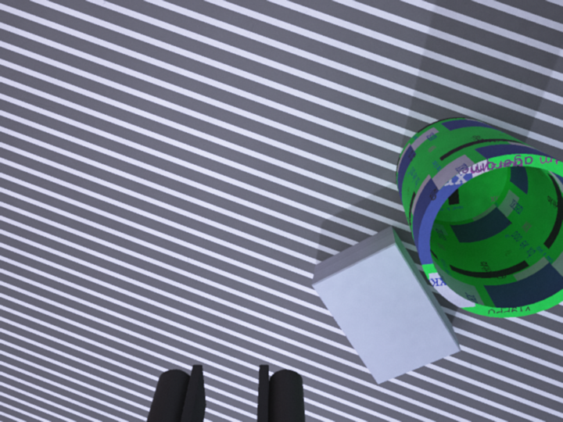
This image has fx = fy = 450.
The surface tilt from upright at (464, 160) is 0°.
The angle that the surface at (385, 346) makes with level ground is 0°.
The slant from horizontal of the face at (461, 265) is 90°.
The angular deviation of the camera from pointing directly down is 21°.
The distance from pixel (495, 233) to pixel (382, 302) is 7 cm.
